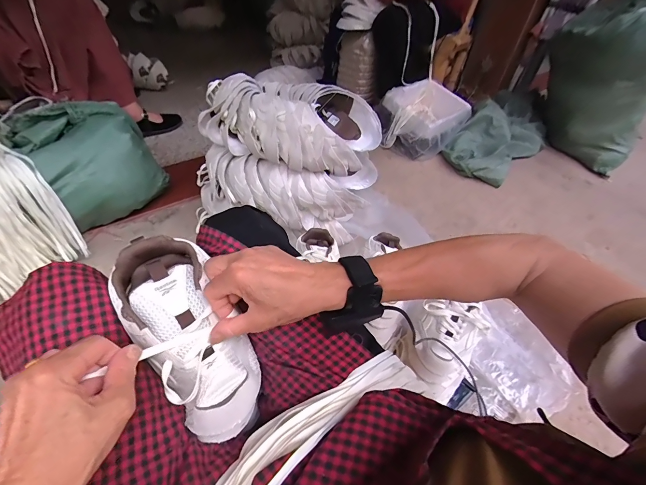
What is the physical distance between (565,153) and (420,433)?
5.709 ft

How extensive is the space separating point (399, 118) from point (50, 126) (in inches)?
42.04

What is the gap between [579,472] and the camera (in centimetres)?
18.0

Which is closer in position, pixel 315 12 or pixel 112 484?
pixel 112 484

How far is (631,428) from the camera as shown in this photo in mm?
200

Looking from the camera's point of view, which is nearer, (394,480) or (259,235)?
(394,480)

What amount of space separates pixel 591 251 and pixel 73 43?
1.877 metres

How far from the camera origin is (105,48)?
3.382 feet

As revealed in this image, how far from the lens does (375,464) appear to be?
10.24 inches

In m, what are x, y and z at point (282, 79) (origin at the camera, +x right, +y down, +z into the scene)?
(-0.178, -0.721, 1.393)

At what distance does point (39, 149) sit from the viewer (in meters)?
0.715

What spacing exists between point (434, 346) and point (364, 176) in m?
0.563

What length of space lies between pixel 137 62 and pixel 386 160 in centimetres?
117.8

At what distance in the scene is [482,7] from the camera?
142.4cm

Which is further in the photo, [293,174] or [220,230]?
[293,174]

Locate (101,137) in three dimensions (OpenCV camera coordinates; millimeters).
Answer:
(-532, -251, 756)

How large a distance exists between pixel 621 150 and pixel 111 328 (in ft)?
6.915

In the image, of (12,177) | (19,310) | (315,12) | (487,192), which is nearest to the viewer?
(19,310)

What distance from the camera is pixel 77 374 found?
23.3cm

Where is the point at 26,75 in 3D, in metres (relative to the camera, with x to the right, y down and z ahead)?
(-0.868, -0.488, 0.921)

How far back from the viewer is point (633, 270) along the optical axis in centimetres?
118.5

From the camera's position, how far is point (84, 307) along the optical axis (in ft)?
1.030

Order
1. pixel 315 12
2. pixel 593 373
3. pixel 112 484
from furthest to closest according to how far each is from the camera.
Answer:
pixel 315 12 → pixel 112 484 → pixel 593 373
